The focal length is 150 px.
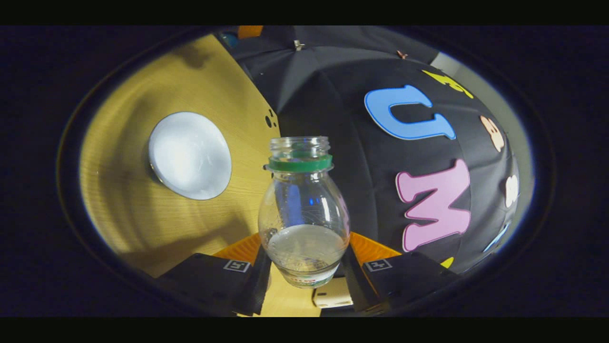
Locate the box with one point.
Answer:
[333,297]

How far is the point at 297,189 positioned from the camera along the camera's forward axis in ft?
0.276

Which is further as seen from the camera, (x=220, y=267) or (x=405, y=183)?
(x=405, y=183)

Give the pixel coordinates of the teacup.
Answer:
[189,155]

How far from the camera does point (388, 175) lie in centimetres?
38.4

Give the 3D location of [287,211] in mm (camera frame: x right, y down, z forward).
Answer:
(-11, 19, 84)

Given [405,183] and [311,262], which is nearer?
[311,262]

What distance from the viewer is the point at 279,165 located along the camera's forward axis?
0.080m

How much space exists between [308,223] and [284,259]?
0.038m

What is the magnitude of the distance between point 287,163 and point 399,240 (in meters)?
0.478

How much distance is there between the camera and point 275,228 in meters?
0.086

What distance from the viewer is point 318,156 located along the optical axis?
82 mm

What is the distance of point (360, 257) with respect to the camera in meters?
0.084

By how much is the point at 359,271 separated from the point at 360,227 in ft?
1.299

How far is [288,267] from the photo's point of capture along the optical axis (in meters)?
0.089

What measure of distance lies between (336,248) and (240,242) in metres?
0.082

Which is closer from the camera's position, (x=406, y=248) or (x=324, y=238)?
(x=324, y=238)

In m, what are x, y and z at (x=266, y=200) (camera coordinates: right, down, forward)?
(-0.025, 0.013, 0.092)

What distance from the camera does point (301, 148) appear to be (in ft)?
0.256

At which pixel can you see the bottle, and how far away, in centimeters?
(303,214), 8.4 centimeters
